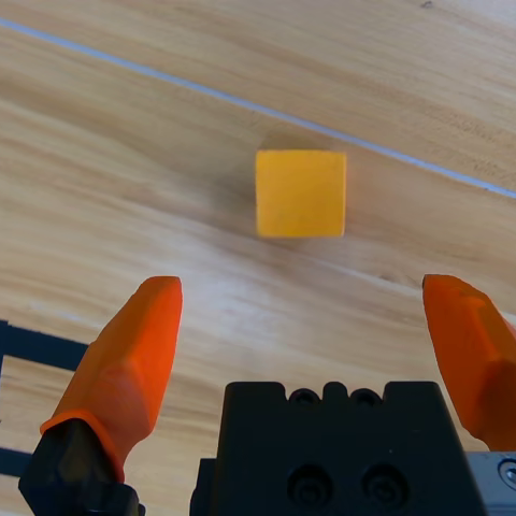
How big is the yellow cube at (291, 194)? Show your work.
Real size ≈ 3.9 cm
Edges: (257, 194), (344, 194)
Apparent size = 344 - 257 = 87 px
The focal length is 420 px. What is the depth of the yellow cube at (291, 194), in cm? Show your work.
Distance = focal length × real size / apparent size = 420 × 3.9 / 87 = 18.8 cm
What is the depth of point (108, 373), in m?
0.093
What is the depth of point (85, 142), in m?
0.215
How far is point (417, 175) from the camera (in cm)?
22.7
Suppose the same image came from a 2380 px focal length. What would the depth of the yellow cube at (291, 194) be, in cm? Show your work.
Distance = focal length × real size / apparent size = 2380 × 3.9 / 87 = 106.7 cm
